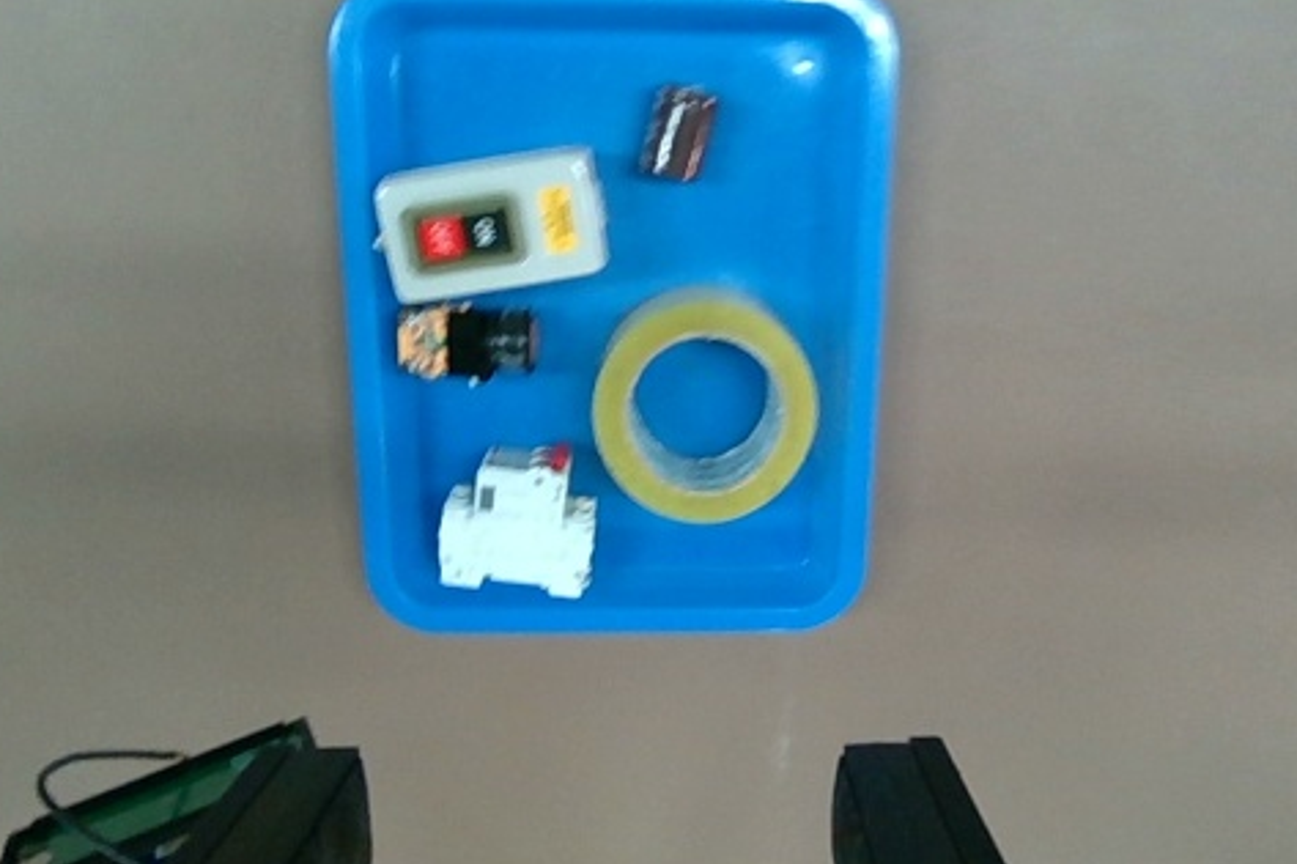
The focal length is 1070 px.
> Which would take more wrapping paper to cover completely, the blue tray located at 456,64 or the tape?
the blue tray
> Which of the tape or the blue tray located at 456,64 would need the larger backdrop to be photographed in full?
the blue tray
